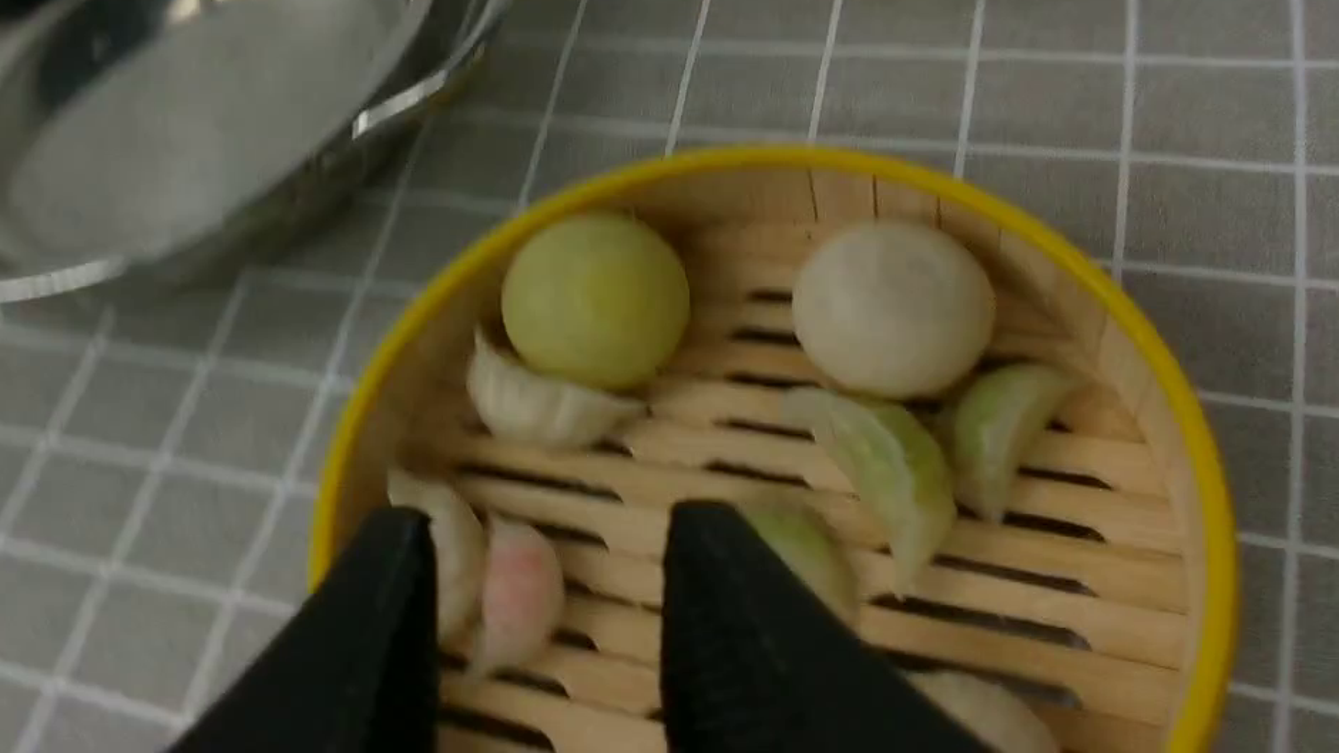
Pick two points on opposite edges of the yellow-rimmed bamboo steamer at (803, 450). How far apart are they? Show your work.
True size ~ 23.0 cm
Endpoints: (331, 450), (1215, 450)
Size in pixels = 1215 - 331 = 884 px
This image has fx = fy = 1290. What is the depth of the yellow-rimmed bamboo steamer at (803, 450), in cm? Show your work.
Depth = focal length * true size / size in pixels = 1290 * 23.0 / 884 = 33.6 cm
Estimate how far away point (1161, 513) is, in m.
0.342
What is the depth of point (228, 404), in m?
0.475
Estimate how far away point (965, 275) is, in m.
0.356
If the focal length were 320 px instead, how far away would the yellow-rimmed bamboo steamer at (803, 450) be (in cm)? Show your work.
Depth = focal length * true size / size in pixels = 320 * 23.0 / 884 = 8.3 cm
